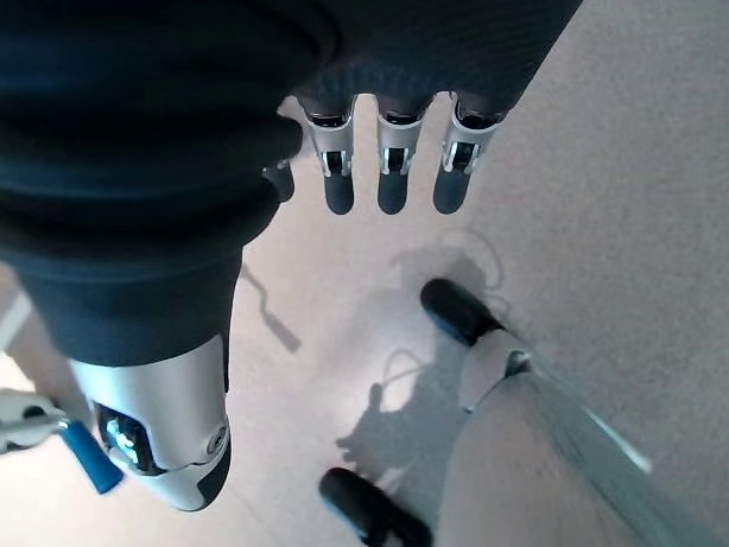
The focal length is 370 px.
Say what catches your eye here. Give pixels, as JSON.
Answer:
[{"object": "blue handle", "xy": [93, 458]}]

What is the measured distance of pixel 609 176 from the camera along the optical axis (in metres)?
0.600

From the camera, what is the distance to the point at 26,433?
64.2 cm

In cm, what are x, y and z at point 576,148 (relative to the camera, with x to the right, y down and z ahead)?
(32.9, -19.3, 61.2)

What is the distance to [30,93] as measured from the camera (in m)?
0.048

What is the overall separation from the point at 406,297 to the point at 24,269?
59.0cm

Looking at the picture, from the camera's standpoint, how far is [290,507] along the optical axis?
2.106 feet

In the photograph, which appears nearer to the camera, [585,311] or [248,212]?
[248,212]

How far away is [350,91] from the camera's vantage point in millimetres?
103

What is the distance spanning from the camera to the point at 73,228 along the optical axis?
6.2 cm

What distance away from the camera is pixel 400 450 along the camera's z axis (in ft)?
2.023

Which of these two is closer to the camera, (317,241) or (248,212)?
(248,212)

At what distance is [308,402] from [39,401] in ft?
1.688

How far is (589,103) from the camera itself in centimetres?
61.4

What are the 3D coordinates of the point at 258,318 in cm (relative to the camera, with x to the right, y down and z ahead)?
(-19.3, 8.2, 67.7)

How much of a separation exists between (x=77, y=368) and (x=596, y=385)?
2.185ft

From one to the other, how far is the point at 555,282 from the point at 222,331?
0.607m

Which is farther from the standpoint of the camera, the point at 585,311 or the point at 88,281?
the point at 585,311
